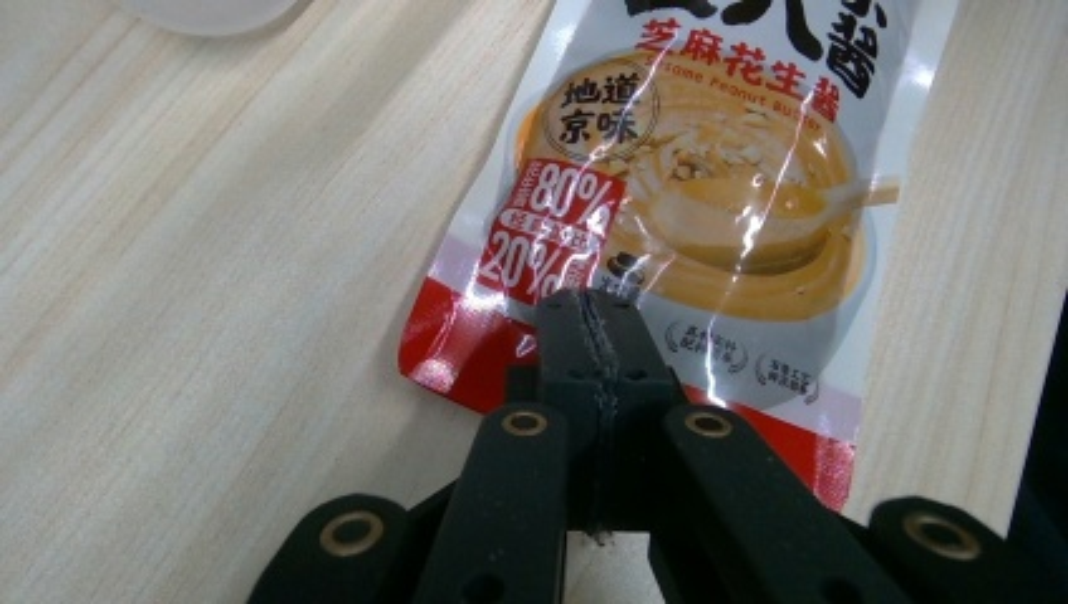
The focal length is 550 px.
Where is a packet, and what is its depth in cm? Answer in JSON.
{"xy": [683, 187], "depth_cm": 11.1}
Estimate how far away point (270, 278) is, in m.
0.112
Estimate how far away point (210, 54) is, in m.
0.122
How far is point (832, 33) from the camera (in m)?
0.121
